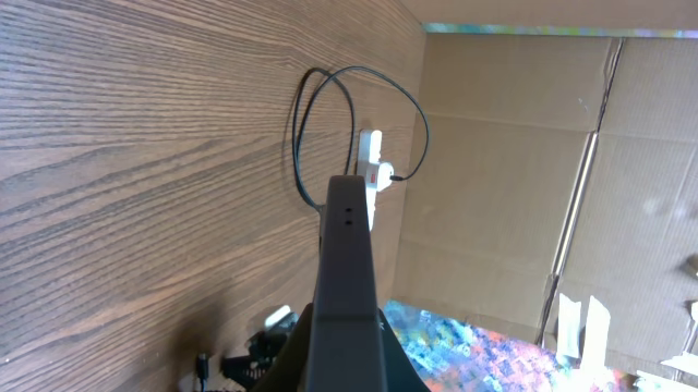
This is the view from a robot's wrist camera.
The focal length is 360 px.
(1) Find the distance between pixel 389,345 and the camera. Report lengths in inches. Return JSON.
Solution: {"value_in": 2.8}
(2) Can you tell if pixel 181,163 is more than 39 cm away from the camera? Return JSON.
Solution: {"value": false}
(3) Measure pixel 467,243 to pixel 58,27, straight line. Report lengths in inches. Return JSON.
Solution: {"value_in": 38.4}
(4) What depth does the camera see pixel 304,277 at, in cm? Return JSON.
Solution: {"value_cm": 55.2}
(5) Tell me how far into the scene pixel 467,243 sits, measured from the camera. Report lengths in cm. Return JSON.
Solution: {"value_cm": 100.6}
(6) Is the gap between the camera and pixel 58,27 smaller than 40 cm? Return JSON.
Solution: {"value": true}
